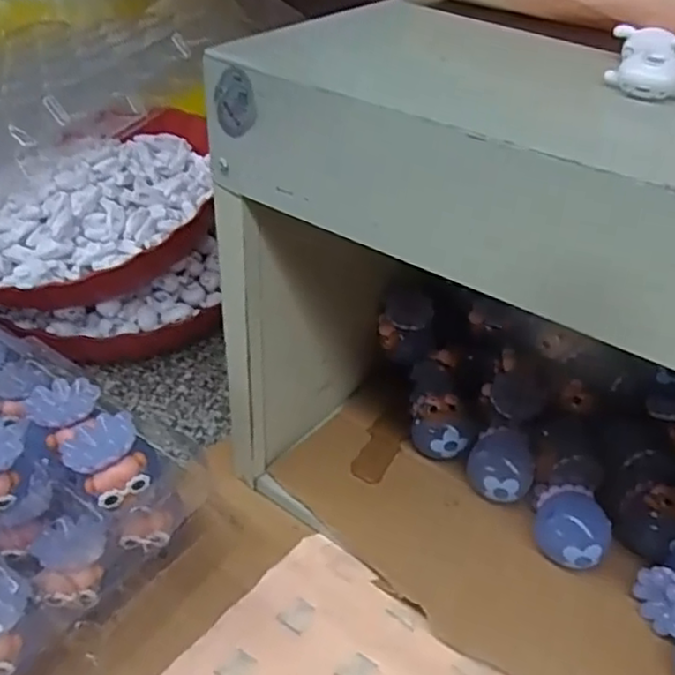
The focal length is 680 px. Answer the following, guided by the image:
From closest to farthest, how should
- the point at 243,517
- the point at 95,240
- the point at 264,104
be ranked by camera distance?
1. the point at 264,104
2. the point at 243,517
3. the point at 95,240

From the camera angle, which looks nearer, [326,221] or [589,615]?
[326,221]

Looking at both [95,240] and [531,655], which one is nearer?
[531,655]

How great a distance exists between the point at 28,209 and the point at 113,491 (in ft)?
0.829

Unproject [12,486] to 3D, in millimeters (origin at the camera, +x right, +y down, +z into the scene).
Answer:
(-162, 74, 341)

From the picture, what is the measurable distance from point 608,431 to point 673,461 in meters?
0.042

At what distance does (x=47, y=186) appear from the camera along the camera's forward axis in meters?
0.505

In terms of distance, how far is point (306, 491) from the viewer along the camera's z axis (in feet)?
1.440

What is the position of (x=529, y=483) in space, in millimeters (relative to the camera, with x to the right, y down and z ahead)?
(119, 91, 422)

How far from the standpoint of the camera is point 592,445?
438 millimetres

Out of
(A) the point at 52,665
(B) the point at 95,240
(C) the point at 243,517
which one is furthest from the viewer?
(B) the point at 95,240

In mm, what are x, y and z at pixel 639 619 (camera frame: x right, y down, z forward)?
(165, 155, 374)

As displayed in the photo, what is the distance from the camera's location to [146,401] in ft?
1.729

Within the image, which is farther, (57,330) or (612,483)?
(57,330)

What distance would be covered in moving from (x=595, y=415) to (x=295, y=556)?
0.710 ft

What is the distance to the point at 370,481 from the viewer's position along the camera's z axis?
0.449m

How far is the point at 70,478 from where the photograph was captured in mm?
359

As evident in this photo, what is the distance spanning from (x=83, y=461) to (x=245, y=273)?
122mm

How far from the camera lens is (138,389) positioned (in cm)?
53.6

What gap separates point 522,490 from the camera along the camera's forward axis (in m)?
0.419

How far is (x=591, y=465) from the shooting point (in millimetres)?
421

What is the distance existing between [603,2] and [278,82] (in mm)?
155

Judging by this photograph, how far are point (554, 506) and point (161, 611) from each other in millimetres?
232
